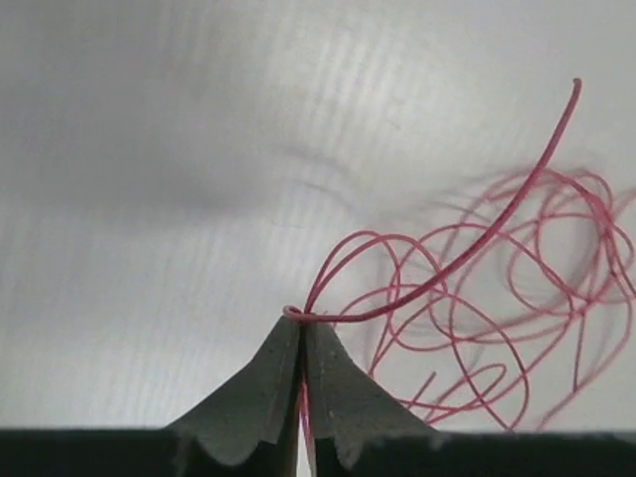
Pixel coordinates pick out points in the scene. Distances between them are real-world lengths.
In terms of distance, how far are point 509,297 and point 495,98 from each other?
0.075 meters

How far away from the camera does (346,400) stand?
8.5 centimetres

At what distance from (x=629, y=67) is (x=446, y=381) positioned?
0.418ft

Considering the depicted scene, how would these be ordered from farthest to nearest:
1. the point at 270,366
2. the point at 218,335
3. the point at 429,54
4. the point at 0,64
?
the point at 218,335 > the point at 429,54 > the point at 0,64 > the point at 270,366

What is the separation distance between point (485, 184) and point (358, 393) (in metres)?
0.121

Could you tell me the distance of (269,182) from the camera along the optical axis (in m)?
0.174

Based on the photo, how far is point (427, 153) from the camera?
182mm

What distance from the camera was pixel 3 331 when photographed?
0.174 meters

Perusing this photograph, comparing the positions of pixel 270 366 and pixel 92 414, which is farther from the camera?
pixel 92 414

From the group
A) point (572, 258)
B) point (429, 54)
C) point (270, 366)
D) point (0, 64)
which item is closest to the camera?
point (270, 366)

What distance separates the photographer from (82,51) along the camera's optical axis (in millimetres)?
147

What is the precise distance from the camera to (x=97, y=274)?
173mm

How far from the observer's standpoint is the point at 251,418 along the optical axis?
0.257ft

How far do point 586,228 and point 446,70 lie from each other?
0.083m

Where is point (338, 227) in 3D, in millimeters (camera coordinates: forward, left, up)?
(186, -5, 3)

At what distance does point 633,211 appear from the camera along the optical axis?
0.209 meters

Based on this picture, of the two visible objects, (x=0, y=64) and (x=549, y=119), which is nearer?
(x=0, y=64)

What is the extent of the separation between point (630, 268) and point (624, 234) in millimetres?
16

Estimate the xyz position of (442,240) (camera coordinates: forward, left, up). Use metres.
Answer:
(0.197, -0.041, -0.001)

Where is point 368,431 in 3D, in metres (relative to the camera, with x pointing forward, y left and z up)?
(0.073, -0.006, -0.025)

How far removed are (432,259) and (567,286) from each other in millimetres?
59

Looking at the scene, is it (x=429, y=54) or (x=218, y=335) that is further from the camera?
(x=218, y=335)

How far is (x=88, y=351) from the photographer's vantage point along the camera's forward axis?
0.184m
